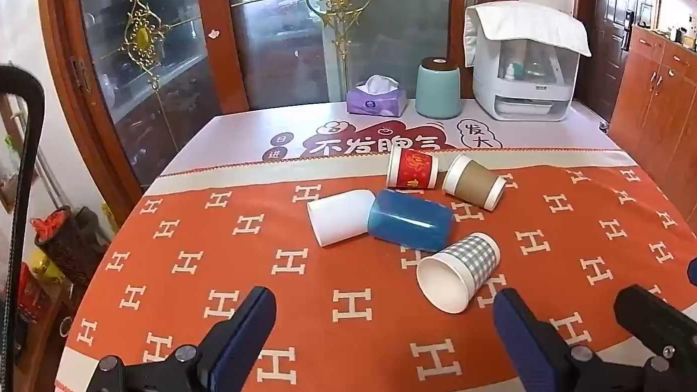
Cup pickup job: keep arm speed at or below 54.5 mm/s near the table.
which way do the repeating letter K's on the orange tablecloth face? they're H's, not K's
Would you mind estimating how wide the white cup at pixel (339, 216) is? 3 inches.
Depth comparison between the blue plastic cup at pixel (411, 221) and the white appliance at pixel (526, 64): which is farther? The white appliance.
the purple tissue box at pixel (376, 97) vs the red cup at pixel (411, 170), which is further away The purple tissue box.
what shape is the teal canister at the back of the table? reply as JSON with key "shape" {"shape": "cylinder"}
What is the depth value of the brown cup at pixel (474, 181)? 18 inches.
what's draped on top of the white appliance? a white cloth
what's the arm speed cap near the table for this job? The arm speed cap near the table is 54.5 mm/s.
